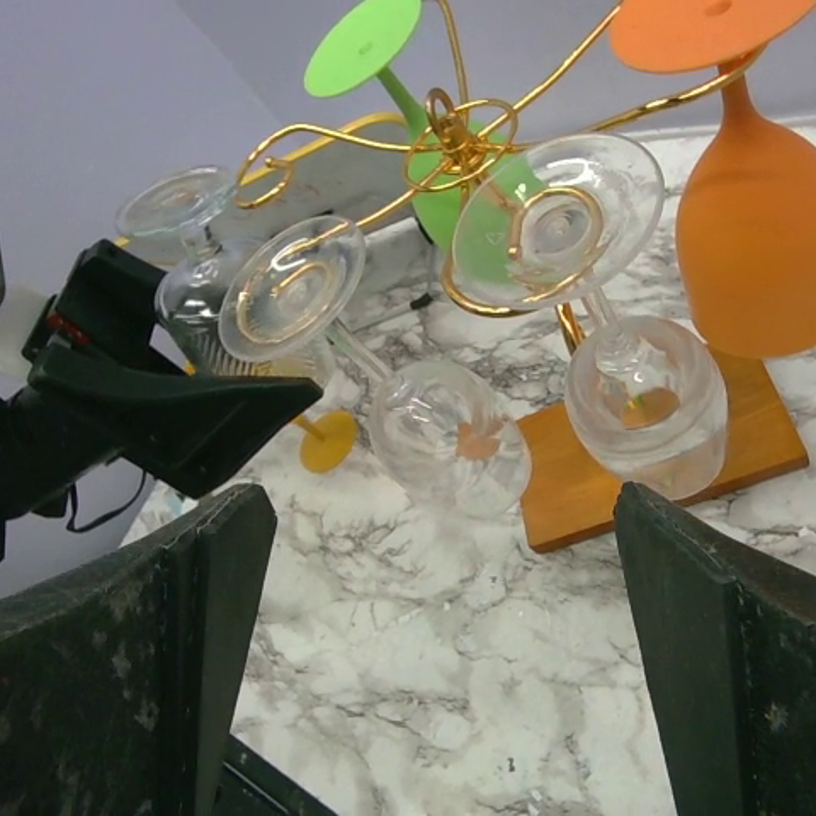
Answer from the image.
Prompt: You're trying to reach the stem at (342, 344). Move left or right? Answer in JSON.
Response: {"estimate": "left"}

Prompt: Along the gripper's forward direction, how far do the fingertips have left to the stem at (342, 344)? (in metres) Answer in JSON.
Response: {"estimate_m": 0.118}

